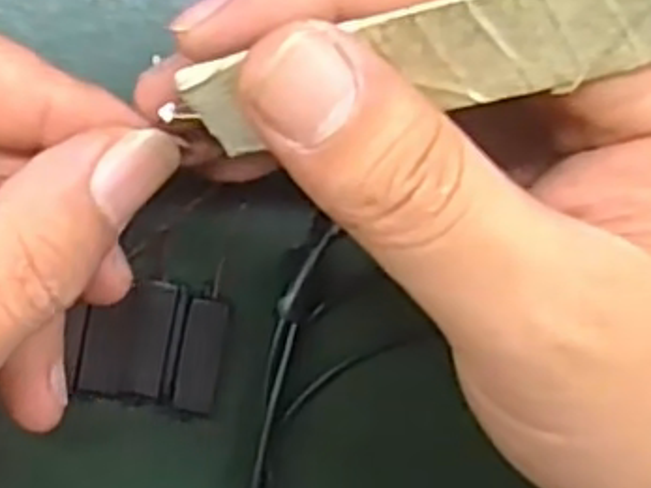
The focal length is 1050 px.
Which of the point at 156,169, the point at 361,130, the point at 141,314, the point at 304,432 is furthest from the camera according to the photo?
the point at 304,432

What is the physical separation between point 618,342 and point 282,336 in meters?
0.10

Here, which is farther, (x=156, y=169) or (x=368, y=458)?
(x=368, y=458)

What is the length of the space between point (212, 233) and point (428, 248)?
0.09m

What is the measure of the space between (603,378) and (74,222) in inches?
3.48

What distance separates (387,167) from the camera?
0.523ft

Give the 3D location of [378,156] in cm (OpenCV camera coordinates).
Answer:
(0.8, -1.3, 15.9)

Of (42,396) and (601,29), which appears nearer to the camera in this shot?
(601,29)

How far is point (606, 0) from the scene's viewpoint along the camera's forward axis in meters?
0.15

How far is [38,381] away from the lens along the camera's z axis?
0.20 meters

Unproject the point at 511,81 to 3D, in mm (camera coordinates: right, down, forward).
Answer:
(29, -26, 169)

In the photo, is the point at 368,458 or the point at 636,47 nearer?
the point at 636,47

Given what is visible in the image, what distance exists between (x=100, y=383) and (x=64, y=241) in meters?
0.07

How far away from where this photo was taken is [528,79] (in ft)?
0.55

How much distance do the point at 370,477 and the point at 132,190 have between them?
0.398 ft

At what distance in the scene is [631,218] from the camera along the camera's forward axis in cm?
17.6

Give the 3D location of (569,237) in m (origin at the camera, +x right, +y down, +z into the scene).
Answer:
(0.038, -0.001, 0.171)

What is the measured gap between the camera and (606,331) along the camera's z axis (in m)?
0.17

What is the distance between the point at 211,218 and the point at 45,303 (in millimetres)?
72

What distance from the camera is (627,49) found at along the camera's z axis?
0.16m

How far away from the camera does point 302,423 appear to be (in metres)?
0.27

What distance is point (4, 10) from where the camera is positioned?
0.23 m

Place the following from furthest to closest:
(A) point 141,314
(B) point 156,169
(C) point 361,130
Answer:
(A) point 141,314
(B) point 156,169
(C) point 361,130
